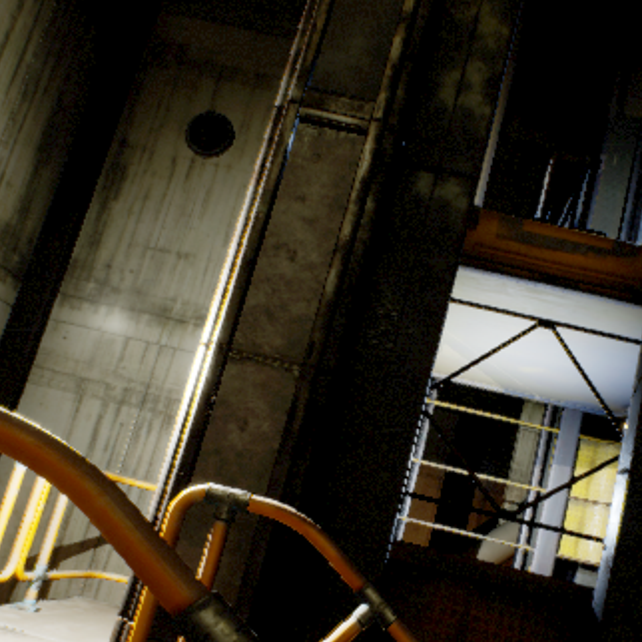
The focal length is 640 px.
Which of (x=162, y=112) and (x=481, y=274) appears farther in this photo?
(x=162, y=112)

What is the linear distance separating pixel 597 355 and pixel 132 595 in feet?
13.4

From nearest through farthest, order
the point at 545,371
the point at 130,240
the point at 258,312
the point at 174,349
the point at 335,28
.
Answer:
1. the point at 258,312
2. the point at 335,28
3. the point at 545,371
4. the point at 174,349
5. the point at 130,240

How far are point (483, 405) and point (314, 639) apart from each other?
7130 millimetres

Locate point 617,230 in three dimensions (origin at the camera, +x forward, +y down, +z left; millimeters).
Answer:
(7817, -1096, -3697)

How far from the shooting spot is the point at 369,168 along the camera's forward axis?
12.7 ft

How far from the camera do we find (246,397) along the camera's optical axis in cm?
353

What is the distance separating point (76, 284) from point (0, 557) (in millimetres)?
4535

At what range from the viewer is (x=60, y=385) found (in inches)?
433

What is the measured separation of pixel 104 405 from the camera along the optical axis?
10.8m

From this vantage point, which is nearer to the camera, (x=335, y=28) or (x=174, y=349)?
(x=335, y=28)

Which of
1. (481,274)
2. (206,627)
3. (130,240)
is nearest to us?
(206,627)

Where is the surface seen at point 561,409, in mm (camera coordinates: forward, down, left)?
(7110, 1040, -2832)

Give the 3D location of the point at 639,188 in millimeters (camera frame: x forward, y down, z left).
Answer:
(8027, -1639, -4048)

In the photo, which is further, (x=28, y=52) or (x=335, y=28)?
(x=28, y=52)

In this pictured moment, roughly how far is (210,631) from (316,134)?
3358mm

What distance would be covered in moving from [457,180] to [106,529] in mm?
3461

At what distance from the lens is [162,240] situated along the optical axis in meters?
11.7

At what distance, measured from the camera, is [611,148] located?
8.22 metres

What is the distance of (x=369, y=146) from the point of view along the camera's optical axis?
12.8 ft

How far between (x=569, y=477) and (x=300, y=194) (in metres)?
4.52

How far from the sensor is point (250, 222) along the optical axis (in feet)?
12.6

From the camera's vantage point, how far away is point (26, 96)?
36.5 ft
